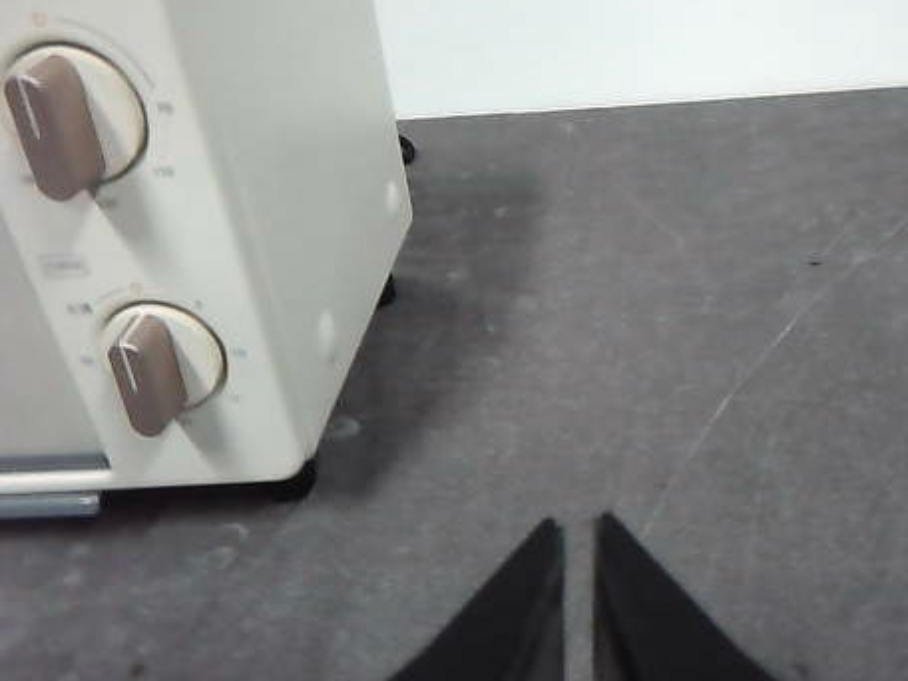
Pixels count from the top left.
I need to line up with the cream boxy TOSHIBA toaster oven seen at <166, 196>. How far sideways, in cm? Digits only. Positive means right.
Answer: -11.1
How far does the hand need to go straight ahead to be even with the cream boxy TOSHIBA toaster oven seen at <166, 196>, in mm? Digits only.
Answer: 137
